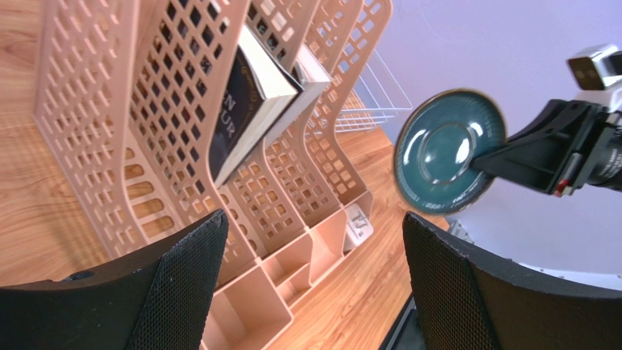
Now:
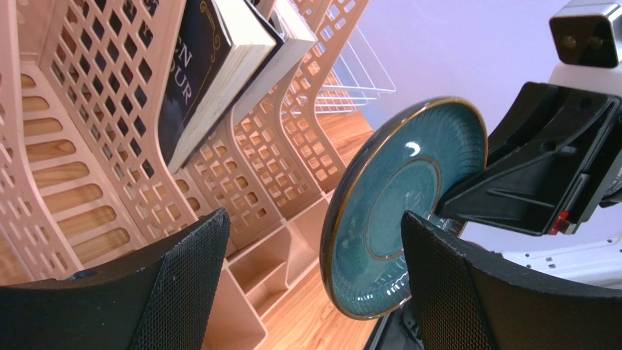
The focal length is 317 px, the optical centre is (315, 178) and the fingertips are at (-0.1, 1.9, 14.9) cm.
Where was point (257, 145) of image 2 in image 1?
[285, 164]
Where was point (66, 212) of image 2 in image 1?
[138, 220]
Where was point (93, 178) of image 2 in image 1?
[157, 194]
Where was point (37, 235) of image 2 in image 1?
[125, 236]
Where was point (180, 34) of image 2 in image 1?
[227, 87]
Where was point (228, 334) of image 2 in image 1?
[262, 319]
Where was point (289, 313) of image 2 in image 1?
[313, 309]
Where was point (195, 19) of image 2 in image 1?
[238, 78]
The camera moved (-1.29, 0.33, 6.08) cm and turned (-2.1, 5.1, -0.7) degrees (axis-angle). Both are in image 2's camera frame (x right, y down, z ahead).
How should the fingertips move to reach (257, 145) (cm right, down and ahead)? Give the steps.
In image 1: (285, 164)
Lens distortion: small
Without the rotation = (285, 164) rotated by (2.1, -5.1, 0.7) degrees = (256, 152)
Parallax in y = 152 - 145 = 7 px, too small to triangulate
Estimated depth ≈ 40.1 cm
Right of the camera = (x - centre x) * depth / focal length = (257 - 315) * 40.1 / 317 = -7.3 cm
Down from the camera = (y - centre y) * depth / focal length = (145 - 178) * 40.1 / 317 = -4.2 cm
From the fingertips = (right, down, depth) - fingertips = (-7.3, -4.2, 40.1) - (-0.1, 1.9, 14.9) = (-7.2, -6.1, 25.2) cm
Between the fingers? no
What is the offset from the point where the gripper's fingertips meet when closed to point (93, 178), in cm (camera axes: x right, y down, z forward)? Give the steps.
In image 1: (157, 194)
Lens distortion: small
Without the rotation = (157, 194) rotated by (2.1, -5.1, 0.7) degrees = (120, 181)
Parallax in x = 120 - 93 = 27 px
Pixels from centre = 120 - 315 = -195 px
Depth = (focal length * move right - pixels from centre * move ahead) / parallax = (317 * (-1.29) - (-195) * 6.08) / 27 = (-408.93 - (-1185.6)) / 27 = 776.67 / 27 = 28.8 cm
Right of the camera ≈ -20.4 cm
Down from the camera ≈ 0.1 cm
From the fingertips = (right, down, depth) - fingertips = (-20.4, 0.1, 28.8) - (-0.1, 1.9, 14.9) = (-20.3, -1.8, 13.9) cm
Between the fingers? no
